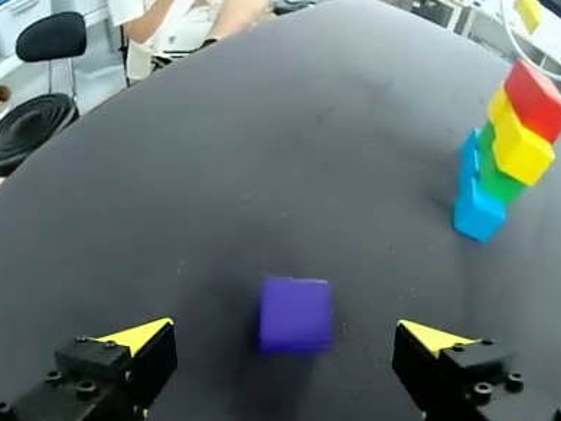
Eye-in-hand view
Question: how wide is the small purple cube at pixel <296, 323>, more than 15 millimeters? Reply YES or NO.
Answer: YES

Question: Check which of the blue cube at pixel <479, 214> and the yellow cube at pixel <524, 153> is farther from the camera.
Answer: The blue cube

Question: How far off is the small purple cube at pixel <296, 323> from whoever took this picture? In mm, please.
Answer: 124 millimeters

